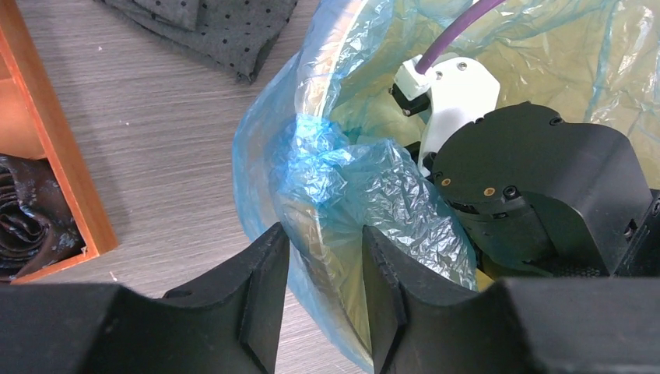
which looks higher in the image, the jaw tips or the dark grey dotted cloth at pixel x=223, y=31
the dark grey dotted cloth at pixel x=223, y=31

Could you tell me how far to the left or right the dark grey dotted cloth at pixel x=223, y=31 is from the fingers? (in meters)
left 0.094 meters

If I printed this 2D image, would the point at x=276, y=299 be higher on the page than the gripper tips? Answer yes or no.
no

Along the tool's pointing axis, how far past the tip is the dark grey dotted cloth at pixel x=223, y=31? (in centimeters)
22.2 centimeters

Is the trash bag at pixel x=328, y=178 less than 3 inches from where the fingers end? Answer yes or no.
yes

